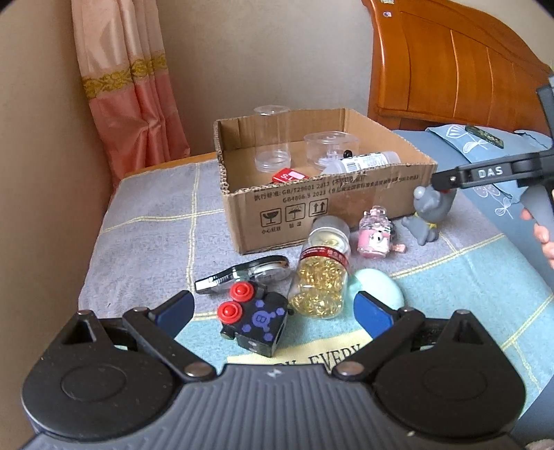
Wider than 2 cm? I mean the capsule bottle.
Yes

